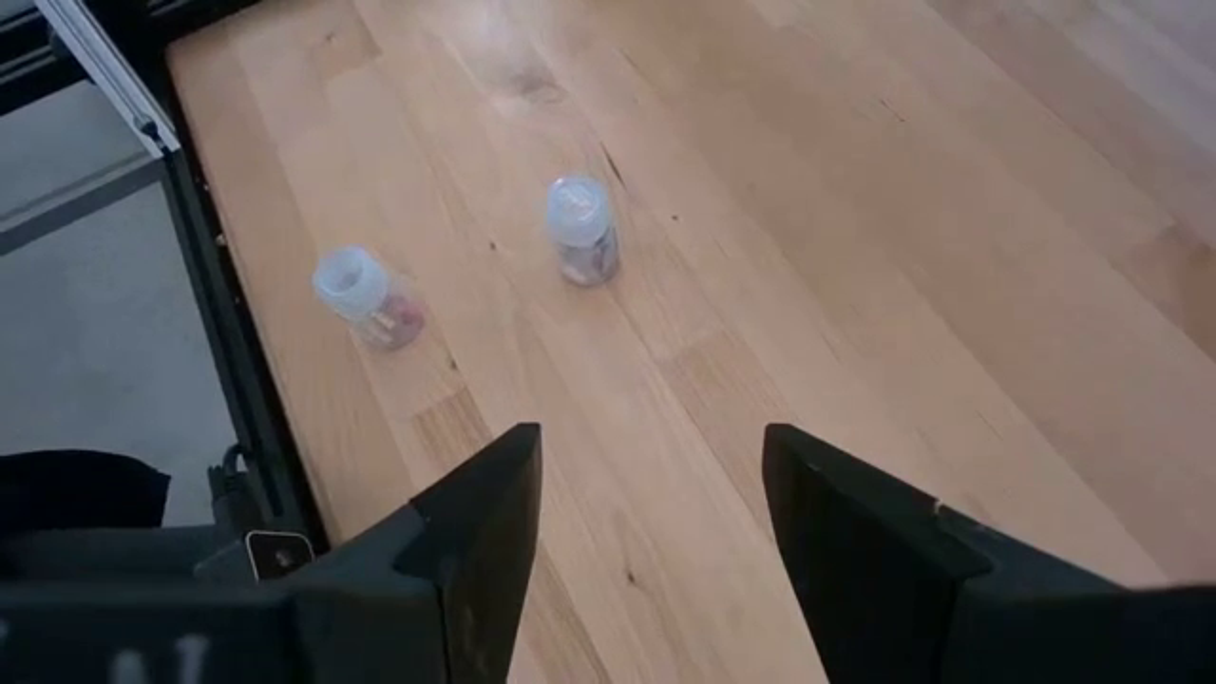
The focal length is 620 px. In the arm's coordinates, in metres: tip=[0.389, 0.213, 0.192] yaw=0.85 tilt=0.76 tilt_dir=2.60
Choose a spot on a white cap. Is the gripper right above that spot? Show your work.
White cap: at (348, 276)
Going straight down, the gripper lands at: (702, 541)
Error right in the image: about -0.162 m
Error up in the image: about 0.120 m
Image right, in the arm's axes = (cos(yaw), sin(yaw)) = (cos(0.85), sin(0.85)) = (0.660, 0.751)
Image up, in the arm's axes = (-sin(yaw), cos(yaw)) = (-0.751, 0.660)
Move = error right * image right + error up * image up = -0.162 * (0.660, 0.751) + 0.120 * (-0.751, 0.660) = (-0.197, -0.042) m
New position = tip + move = (0.389, 0.213) + (-0.197, -0.042) = (0.192, 0.171) m
Distance to move = sqrt((-0.197)^2 + (-0.042)^2) = 0.201 m
Lined up (within 0.02 m)? 0.201 >= 0.02, so no
